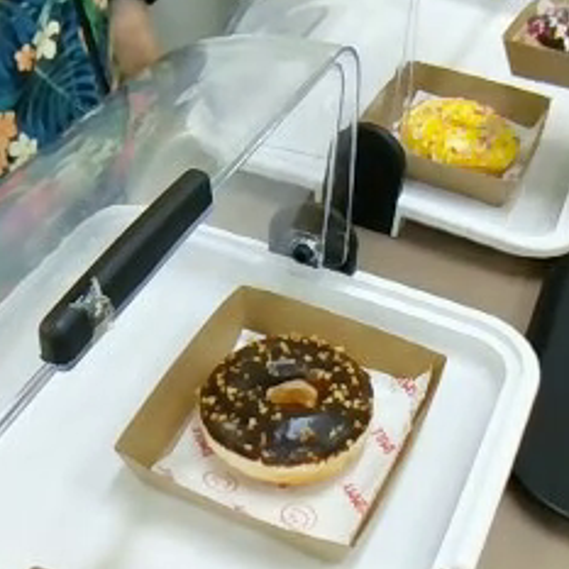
Q1. Say the depth of the crumb-topped chocolate donut seen at 289,401. Use cm. Reply in plain English.
A1. From the lens, the crumb-topped chocolate donut seen at 289,401 is about 46.4 cm away.

Q2. teleop here, will the crumb-topped chocolate donut seen at 289,401 fit between the pads at 20 cm open?
A2. yes

